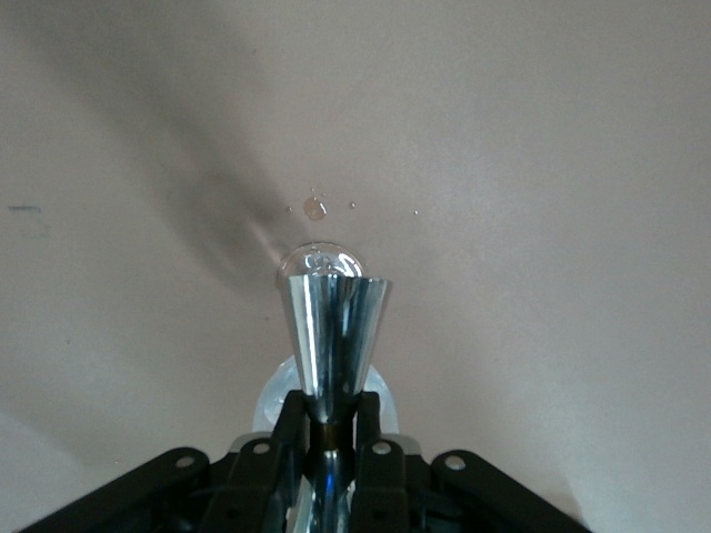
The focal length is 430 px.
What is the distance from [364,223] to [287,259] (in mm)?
66

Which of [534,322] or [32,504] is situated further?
[32,504]

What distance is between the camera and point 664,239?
357 millimetres

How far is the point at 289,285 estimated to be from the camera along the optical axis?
0.14 metres

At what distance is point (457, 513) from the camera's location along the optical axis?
4.13 inches

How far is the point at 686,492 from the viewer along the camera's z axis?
22.80 inches

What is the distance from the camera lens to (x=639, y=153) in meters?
0.32

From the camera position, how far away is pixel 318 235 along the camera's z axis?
0.33m

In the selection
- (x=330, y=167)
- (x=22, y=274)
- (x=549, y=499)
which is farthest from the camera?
(x=549, y=499)

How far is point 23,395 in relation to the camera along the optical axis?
0.38m

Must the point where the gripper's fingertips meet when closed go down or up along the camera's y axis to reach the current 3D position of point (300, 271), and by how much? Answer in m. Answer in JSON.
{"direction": "up", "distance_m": 0.062}

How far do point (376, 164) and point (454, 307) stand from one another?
0.482ft

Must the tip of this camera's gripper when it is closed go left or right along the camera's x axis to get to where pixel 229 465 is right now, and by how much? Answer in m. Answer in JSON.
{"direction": "left", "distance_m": 0.025}

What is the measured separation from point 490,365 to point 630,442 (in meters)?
0.24

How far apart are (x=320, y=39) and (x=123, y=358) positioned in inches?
11.89

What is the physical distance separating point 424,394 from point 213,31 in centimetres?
35.3

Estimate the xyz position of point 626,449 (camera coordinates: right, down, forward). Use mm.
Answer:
(322, 215, 514)

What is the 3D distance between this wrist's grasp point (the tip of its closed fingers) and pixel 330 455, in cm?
2.4

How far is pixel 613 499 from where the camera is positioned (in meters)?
0.57

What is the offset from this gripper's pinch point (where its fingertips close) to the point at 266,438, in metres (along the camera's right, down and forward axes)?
(-0.017, -0.014, -0.040)

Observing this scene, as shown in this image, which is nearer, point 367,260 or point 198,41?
point 198,41

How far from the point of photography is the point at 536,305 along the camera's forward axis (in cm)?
38.2

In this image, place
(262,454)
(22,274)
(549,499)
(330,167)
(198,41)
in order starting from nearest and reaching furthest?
(262,454) < (198,41) < (330,167) < (22,274) < (549,499)

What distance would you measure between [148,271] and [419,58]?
0.25 metres

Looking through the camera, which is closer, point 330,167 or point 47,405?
point 330,167

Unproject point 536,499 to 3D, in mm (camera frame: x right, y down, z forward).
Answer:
(40, 52, 98)

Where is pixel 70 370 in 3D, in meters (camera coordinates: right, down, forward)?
(-0.251, 0.086, 0.372)
